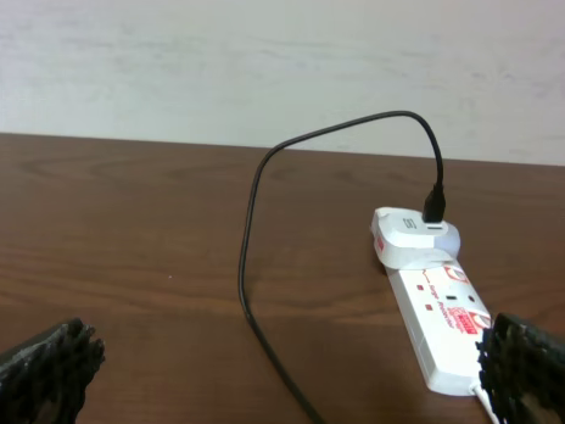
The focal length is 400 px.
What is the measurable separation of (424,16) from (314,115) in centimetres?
18.9

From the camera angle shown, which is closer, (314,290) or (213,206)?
(314,290)

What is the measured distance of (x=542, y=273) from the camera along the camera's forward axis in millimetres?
384

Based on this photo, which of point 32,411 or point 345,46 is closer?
point 32,411

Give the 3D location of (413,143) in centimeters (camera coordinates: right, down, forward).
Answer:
(19.7, -10.4, 59.4)

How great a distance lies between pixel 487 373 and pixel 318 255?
0.969 feet

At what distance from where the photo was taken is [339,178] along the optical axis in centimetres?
53.3

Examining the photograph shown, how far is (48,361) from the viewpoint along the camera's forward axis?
0.074 meters

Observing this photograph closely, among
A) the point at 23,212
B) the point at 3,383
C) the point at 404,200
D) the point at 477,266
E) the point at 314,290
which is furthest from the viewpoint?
the point at 404,200

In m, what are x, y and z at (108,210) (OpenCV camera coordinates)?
(-0.191, -0.002, 0.435)

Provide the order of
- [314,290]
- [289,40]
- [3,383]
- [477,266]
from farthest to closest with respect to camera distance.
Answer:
[289,40] → [477,266] → [314,290] → [3,383]

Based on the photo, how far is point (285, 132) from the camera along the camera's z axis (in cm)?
58.9

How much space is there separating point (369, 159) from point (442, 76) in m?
0.149

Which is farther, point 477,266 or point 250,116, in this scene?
point 250,116

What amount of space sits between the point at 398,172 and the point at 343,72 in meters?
0.158

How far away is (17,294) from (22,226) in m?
0.108

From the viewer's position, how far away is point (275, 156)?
0.579 metres

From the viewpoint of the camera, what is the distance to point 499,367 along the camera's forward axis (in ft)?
0.290

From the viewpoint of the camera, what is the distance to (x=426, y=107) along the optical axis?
0.566m

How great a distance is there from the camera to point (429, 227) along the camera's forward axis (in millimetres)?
345

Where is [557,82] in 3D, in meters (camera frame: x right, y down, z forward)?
(0.383, -0.181, 0.546)

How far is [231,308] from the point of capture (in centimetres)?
32.2

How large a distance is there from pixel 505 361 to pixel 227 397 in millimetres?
210
